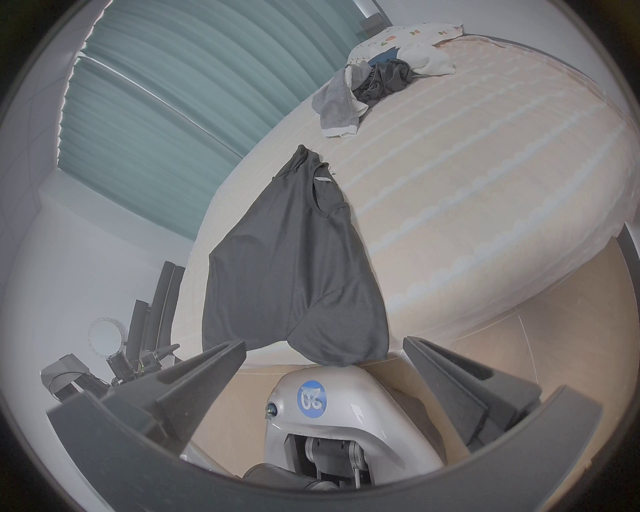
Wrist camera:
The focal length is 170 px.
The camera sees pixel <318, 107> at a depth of 0.40 m.
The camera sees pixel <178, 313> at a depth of 0.78 m.
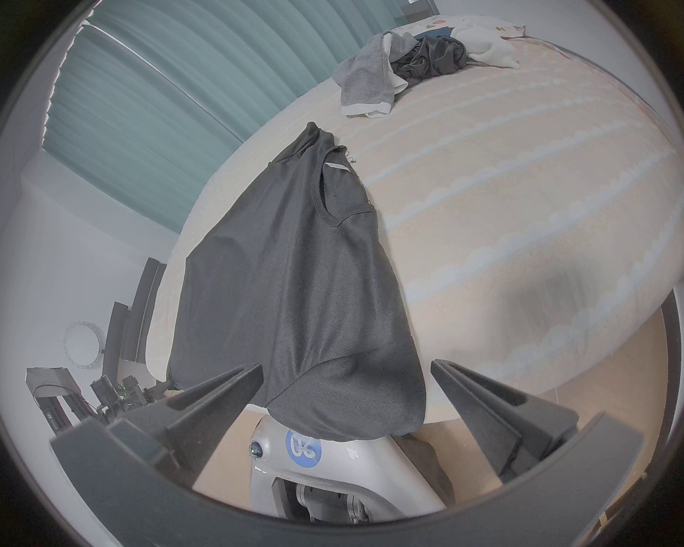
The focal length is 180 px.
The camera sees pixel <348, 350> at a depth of 0.14 m.
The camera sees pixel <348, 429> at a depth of 0.14 m.
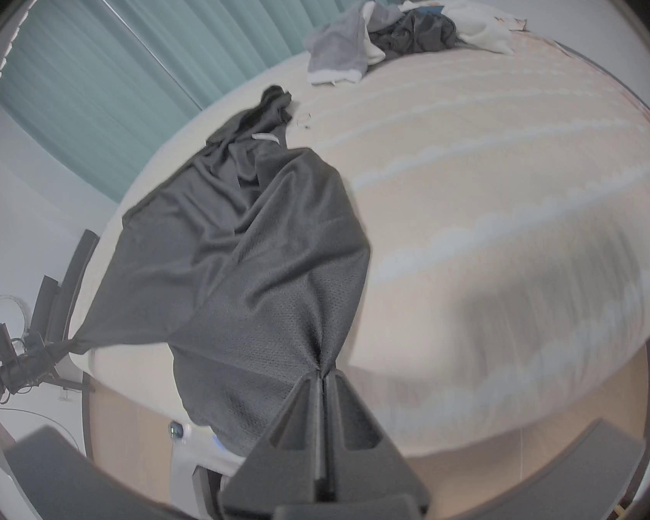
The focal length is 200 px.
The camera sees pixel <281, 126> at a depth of 0.24 m.
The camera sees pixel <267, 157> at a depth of 0.16 m.
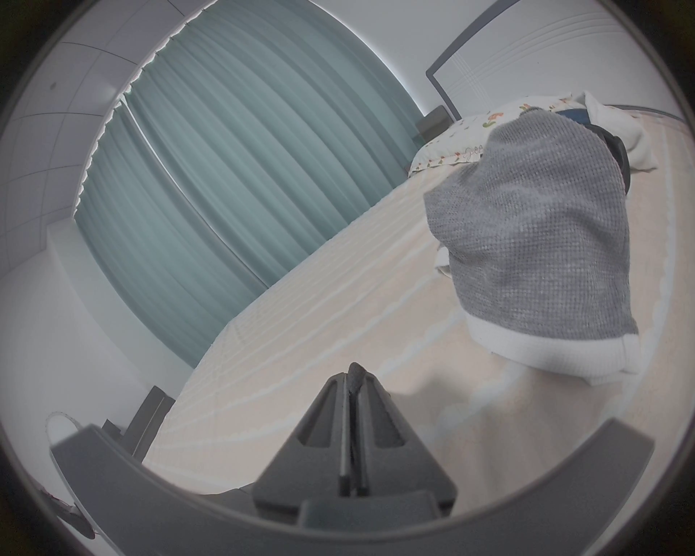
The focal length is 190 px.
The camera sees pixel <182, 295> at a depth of 1.40 m.
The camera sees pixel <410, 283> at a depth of 0.26 m.
